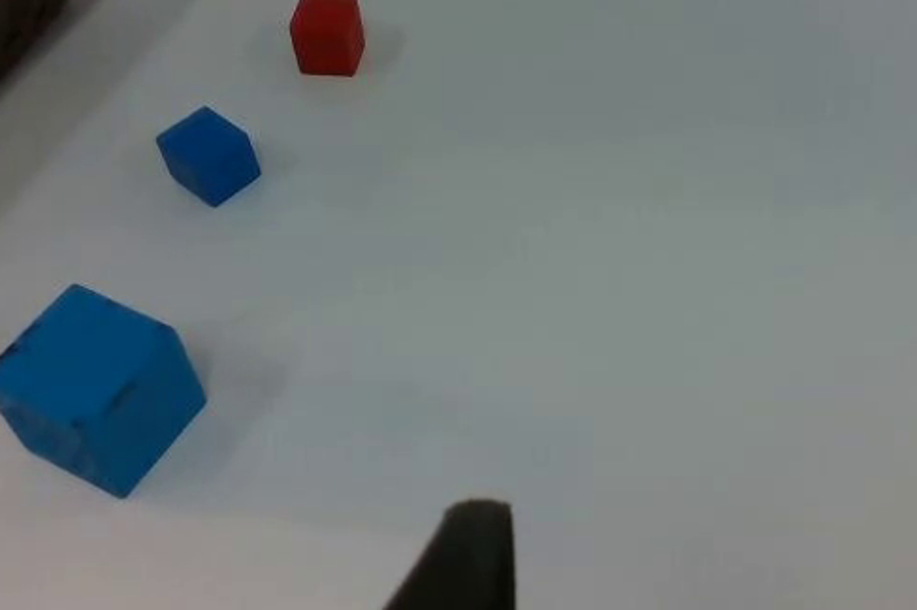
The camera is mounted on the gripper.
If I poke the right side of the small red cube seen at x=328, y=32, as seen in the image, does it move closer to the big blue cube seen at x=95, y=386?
yes

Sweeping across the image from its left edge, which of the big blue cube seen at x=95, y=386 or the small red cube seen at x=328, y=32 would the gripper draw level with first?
the big blue cube

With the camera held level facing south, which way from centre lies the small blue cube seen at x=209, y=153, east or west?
east

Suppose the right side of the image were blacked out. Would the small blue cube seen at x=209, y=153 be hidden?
no

